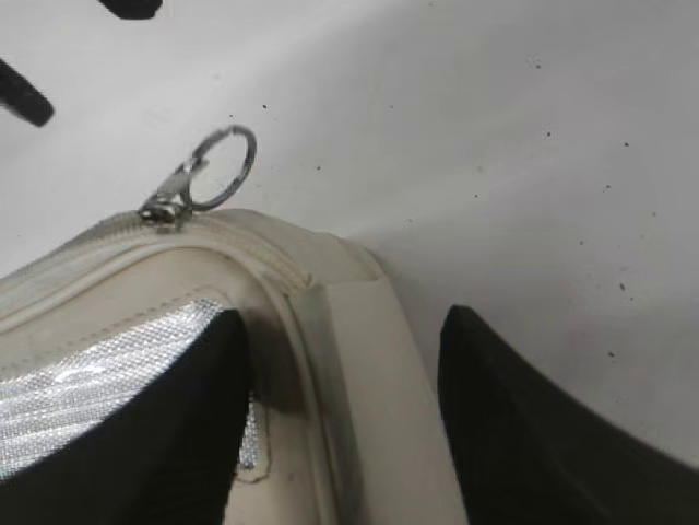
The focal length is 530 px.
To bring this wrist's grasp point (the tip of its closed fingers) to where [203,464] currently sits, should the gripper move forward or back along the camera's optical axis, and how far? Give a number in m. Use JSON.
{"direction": "back", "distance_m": 0.034}

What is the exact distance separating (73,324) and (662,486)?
0.398 feet

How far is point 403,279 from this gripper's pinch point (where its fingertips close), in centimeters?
11.7

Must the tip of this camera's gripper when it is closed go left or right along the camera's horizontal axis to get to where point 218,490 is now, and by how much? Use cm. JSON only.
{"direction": "left", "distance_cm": 2.3}

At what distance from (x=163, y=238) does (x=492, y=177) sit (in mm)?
148

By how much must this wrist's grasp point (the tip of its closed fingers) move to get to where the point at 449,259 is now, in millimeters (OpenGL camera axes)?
(43, 18, -109)

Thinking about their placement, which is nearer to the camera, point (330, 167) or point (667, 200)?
point (667, 200)

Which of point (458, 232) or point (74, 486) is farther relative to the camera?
point (458, 232)

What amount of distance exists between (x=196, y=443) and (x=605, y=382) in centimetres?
18.0

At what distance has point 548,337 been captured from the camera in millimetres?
218

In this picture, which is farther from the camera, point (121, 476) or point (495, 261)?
point (495, 261)

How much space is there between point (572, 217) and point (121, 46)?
0.770ft

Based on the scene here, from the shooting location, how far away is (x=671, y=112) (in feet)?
0.69

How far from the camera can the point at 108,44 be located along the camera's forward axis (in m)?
0.28

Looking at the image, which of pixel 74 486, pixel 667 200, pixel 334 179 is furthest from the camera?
pixel 334 179

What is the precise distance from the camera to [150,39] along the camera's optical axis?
0.899 feet

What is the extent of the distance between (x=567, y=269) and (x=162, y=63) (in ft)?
0.71

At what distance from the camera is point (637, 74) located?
0.21 meters

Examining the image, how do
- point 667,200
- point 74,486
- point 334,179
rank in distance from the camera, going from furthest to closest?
1. point 334,179
2. point 667,200
3. point 74,486

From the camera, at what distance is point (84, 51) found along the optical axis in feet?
0.93

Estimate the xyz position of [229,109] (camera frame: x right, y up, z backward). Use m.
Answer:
(-0.059, 0.064, -0.260)

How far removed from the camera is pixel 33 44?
0.29m

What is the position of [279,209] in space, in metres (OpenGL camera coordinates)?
(-0.034, 0.016, -0.251)

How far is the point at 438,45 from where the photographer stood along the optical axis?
0.768 ft

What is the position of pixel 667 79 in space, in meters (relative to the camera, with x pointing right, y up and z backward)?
(0.122, 0.063, -0.210)

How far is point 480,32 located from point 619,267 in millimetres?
113

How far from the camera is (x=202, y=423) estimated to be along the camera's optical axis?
87 millimetres
